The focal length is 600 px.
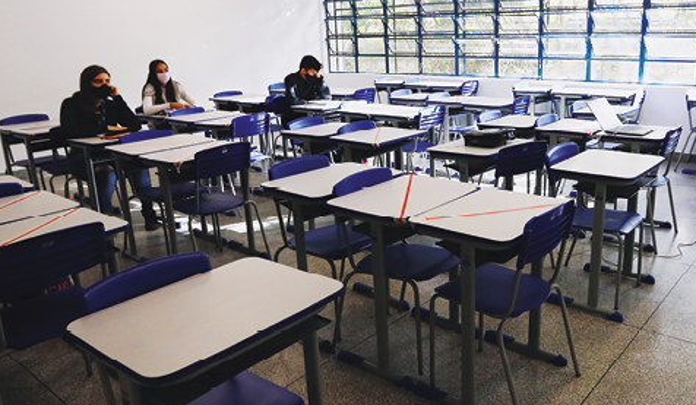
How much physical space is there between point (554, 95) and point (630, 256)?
14.6ft

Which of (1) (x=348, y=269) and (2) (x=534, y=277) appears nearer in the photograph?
(2) (x=534, y=277)

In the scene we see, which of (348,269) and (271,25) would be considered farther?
(271,25)

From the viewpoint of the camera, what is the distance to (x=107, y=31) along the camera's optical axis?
29.4 ft

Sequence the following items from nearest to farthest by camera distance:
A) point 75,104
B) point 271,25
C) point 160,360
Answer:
point 160,360
point 75,104
point 271,25

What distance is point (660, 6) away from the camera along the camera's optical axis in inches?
293

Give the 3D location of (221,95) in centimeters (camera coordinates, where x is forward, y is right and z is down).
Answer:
(821, -162, -140)

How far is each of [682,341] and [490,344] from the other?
0.99 meters

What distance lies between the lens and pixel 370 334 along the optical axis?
10.5 ft

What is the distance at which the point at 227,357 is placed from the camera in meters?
1.53

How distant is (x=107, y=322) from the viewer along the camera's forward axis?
1.75m

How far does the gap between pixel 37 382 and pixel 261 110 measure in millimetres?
5154

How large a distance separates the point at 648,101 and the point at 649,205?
424 cm

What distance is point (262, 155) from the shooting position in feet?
21.1

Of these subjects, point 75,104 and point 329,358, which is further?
point 75,104

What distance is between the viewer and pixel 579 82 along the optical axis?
27.3 ft

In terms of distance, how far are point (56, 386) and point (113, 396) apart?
1360 mm

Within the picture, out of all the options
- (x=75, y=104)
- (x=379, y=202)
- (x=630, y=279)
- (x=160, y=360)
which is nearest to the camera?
(x=160, y=360)

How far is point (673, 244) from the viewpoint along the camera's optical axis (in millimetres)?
4226

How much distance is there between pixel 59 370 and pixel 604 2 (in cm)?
780

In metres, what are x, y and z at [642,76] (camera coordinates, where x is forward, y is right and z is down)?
(7.79, 4.05, -1.73)

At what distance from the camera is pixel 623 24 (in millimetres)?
7840

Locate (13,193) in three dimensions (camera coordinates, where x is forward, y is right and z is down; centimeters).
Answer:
(337, -172, -4)
